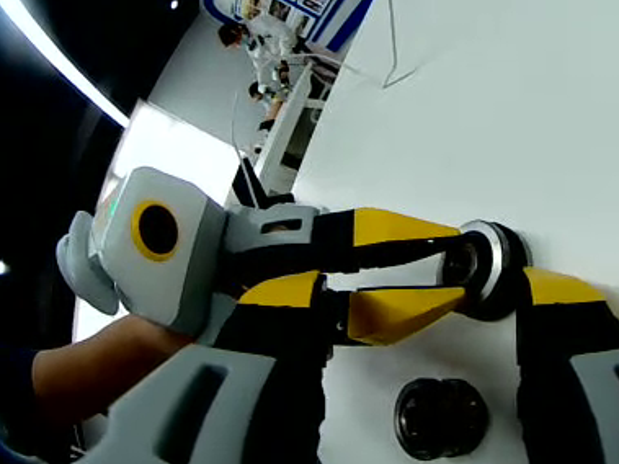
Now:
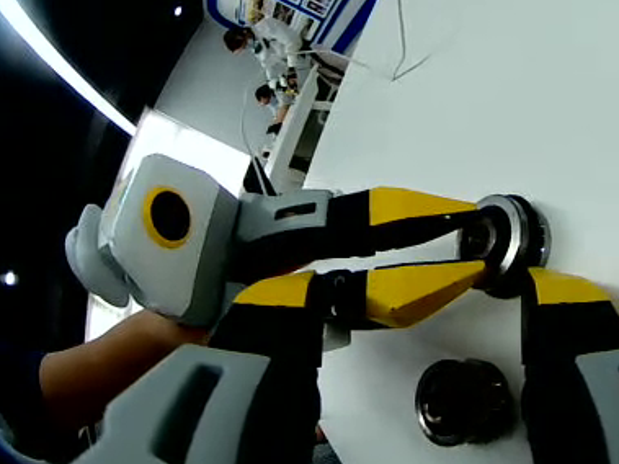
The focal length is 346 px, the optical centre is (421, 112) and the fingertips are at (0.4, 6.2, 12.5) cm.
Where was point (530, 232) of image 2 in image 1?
[512, 260]
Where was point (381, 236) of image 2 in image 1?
[364, 255]
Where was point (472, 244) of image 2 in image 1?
[454, 268]
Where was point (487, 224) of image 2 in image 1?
[469, 249]
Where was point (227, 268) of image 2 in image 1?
[215, 279]
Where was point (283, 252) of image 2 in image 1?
[269, 265]
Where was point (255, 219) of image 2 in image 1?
[242, 232]
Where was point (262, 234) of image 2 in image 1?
[248, 247]
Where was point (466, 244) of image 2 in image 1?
[448, 268]
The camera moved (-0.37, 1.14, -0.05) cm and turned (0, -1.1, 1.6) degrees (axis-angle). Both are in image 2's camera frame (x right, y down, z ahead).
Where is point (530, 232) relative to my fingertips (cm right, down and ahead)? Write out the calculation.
In image 1: (512, 260)
Lens distortion: too large to triangulate
Depth by eye ≈ 12.1 cm
Right of the camera ≈ 4.2 cm
Down from the camera ≈ 4.6 cm
Offset = (right, down, depth) − fingertips = (4.2, 4.6, 12.1) − (0.4, 6.2, 12.5) = (3.8, -1.6, -0.4) cm
Would closing now pinch that exact spot? maybe
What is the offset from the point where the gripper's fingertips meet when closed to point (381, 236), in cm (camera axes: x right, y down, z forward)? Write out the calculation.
In image 1: (364, 255)
Lens distortion: too large to triangulate
Depth by eye ≈ 14.3 cm
Right of the camera ≈ -1.7 cm
Down from the camera ≈ 5.4 cm
Offset = (right, down, depth) − fingertips = (-1.7, 5.4, 14.3) − (0.4, 6.2, 12.5) = (-2.1, -0.8, 1.8) cm
Would closing now pinch that exact spot? no
